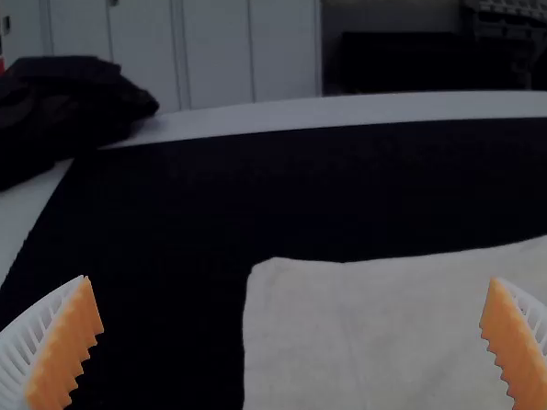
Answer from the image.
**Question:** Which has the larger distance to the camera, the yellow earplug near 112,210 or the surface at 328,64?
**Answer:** I can't spot any yellow earplug.

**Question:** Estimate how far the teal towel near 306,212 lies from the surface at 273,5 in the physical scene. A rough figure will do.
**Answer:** There isn't a teal towel in this view.

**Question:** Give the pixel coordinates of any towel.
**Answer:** 389,338

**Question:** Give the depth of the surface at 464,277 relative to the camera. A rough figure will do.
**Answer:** around 463mm

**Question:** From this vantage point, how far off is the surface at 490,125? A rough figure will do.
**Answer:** around 895mm

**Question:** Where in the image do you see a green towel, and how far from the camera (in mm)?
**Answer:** I don't see the green towel anywhere in the frame.

